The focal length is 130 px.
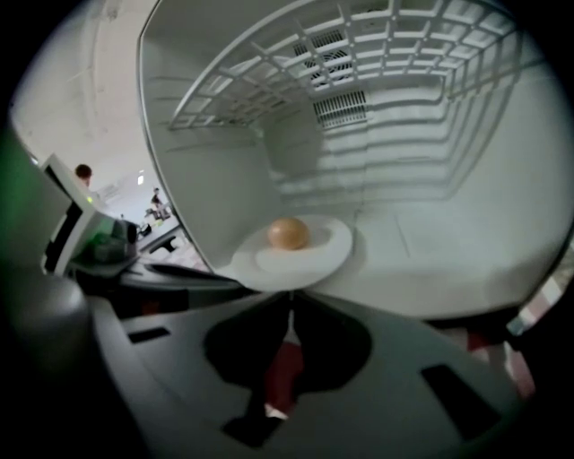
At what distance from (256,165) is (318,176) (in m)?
0.12

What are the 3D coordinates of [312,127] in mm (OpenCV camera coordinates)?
(40, -176, 210)

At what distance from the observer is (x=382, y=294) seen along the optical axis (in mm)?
90

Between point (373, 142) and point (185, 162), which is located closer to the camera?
point (185, 162)

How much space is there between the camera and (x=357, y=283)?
0.11m

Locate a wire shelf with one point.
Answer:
(359, 54)

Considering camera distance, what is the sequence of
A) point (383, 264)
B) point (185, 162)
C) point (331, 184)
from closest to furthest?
point (383, 264) < point (185, 162) < point (331, 184)

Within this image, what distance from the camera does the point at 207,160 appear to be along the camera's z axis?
166mm

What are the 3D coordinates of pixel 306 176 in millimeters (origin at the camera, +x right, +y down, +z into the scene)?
(32, -99, 260)

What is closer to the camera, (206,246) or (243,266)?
(243,266)

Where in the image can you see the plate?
(308, 261)

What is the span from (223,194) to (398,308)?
24.5 cm

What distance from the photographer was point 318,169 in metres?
0.24

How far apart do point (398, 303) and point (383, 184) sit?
7.85 inches

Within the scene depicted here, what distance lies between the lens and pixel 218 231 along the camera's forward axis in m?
0.19

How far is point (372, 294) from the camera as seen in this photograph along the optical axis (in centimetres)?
9.3

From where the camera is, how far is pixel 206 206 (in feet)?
0.56

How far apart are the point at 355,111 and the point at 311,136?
87 millimetres

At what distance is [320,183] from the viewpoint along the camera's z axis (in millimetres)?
255
